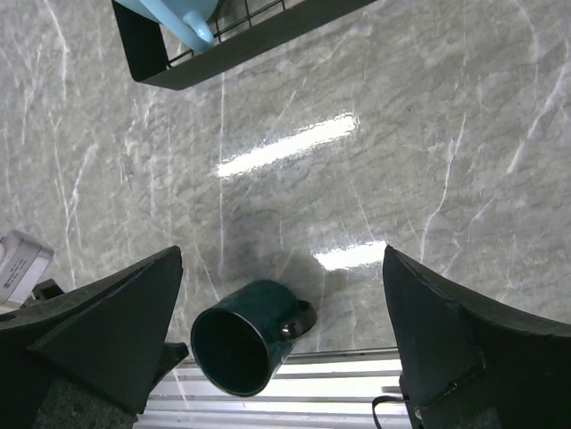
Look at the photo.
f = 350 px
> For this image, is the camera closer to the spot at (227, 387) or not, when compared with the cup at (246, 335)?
yes
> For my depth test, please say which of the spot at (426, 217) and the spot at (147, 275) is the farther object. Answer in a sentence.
Of the spot at (426, 217) and the spot at (147, 275), the more remote from the camera is the spot at (426, 217).
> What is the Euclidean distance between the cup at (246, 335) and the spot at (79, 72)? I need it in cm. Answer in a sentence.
Between the cup at (246, 335) and the spot at (79, 72), the distance is 39.6 cm.
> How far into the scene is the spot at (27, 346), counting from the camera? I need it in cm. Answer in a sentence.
Measured from the camera, the spot at (27, 346) is 6.5 cm away.
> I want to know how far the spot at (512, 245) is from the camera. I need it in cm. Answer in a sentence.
The distance from the camera to the spot at (512, 245) is 28.2 cm.
